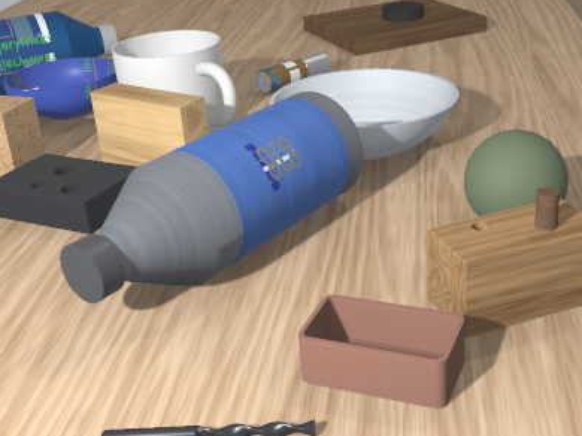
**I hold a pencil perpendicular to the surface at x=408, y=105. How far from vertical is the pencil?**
around 45°

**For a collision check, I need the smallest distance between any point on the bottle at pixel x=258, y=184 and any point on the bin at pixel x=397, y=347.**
around 0.065 m

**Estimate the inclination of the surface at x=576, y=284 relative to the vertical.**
around 0°

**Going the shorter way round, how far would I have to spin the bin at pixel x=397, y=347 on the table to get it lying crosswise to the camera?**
around 24°

